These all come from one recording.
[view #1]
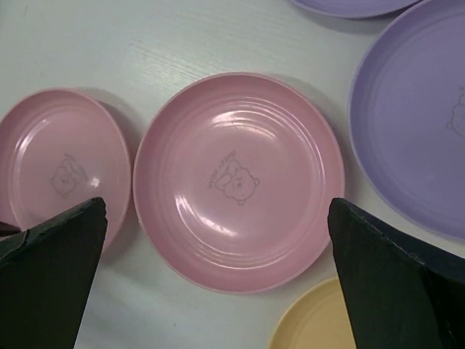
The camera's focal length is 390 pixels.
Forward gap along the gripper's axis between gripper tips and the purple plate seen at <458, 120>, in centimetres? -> 14.4 cm.
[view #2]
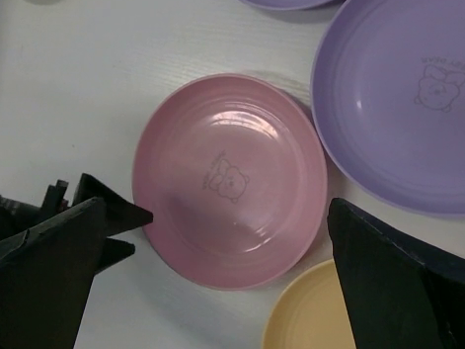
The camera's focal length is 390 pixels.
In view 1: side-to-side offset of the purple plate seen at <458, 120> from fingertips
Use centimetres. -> 19.1 cm to the right.
